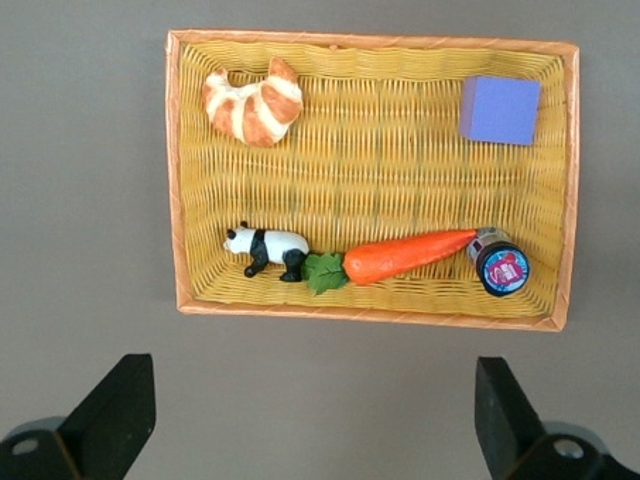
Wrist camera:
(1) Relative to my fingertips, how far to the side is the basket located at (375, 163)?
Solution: Right: 3.7 cm
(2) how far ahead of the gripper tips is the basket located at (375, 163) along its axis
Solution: About 43.4 cm
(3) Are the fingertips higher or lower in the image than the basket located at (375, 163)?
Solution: Lower
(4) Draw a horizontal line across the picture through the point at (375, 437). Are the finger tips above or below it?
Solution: Above
